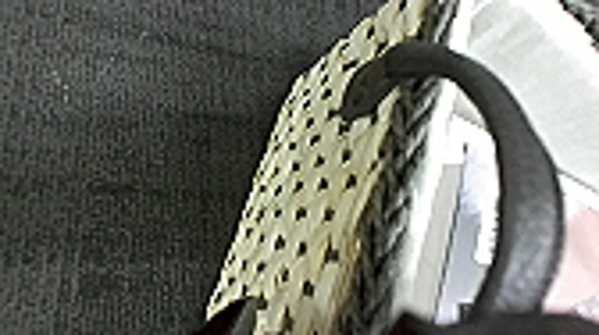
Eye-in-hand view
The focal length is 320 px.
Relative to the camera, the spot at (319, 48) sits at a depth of 12.2 inches.
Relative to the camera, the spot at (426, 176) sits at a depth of 4.6 inches.
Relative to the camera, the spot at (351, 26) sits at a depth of 13.1 inches.
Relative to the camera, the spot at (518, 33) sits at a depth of 6.5 inches.
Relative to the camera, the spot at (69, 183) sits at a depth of 8.5 inches.
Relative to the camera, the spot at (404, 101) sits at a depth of 5.0 inches.
